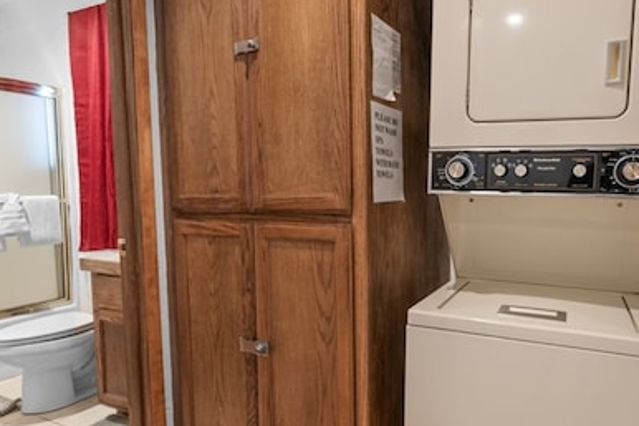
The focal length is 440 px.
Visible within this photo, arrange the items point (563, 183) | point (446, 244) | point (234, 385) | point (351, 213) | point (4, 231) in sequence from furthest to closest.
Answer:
point (4, 231) → point (446, 244) → point (234, 385) → point (351, 213) → point (563, 183)

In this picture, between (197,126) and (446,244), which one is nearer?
(197,126)

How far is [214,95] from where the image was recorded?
1.67 m

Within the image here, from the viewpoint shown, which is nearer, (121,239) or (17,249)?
(121,239)

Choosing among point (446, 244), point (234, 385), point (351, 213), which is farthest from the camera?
point (446, 244)

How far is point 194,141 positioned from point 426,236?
98cm

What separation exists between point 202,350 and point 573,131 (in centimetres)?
149

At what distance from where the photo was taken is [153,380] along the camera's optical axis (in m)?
1.84

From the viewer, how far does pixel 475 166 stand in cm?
129

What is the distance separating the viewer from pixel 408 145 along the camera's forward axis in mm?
1635

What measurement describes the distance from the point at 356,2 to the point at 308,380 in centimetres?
122

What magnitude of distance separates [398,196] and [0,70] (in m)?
3.51

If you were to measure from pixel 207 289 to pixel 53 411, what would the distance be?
5.96 ft

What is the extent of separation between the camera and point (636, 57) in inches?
40.9

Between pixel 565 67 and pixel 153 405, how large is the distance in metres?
1.88

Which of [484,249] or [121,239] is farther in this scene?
[121,239]

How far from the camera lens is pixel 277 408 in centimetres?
157

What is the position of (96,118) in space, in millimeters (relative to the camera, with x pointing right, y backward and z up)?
(-1477, -3339, 641)

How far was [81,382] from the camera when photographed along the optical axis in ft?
9.99

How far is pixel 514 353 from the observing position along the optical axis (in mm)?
1108

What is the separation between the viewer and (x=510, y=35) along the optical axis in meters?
1.22

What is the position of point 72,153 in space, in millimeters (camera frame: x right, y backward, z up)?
(-1808, -3695, 442)

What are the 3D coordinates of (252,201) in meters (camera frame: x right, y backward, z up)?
(-0.22, -1.59, 0.04)
